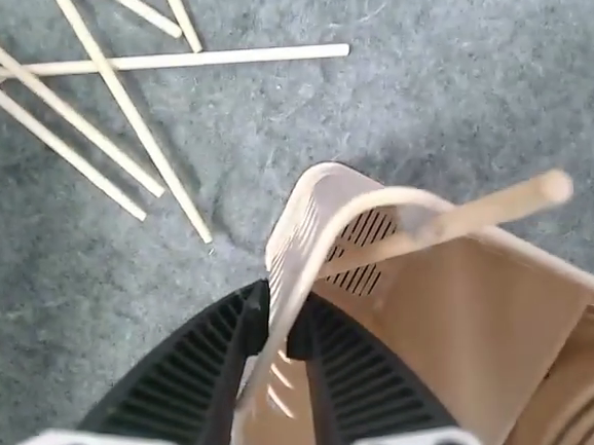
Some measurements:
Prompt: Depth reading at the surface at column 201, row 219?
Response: About 257 mm.

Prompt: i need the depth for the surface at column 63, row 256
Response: About 261 mm.

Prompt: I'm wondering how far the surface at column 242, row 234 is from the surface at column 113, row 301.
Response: About 82 mm.

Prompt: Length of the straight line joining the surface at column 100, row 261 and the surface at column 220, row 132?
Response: About 99 mm.

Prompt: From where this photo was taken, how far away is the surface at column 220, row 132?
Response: About 250 mm.

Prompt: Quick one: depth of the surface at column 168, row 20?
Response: About 238 mm.

